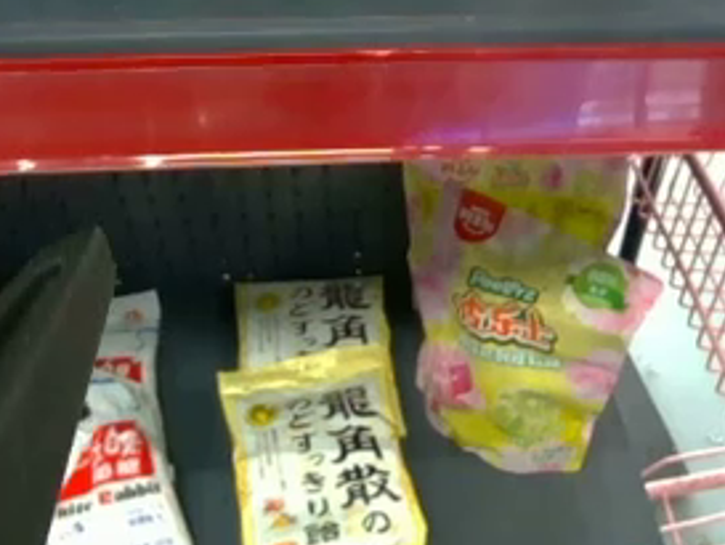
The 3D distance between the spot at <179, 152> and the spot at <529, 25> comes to 12.8 centimeters.
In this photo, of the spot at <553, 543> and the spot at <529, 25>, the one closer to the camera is the spot at <529, 25>.
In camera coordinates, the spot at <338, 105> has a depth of 30.2 centimeters.
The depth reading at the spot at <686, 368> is 121.4 centimeters.
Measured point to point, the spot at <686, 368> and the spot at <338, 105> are 103.9 centimeters apart.
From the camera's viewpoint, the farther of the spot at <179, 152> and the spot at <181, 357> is the spot at <181, 357>.
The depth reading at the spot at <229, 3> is 31.3 centimeters.
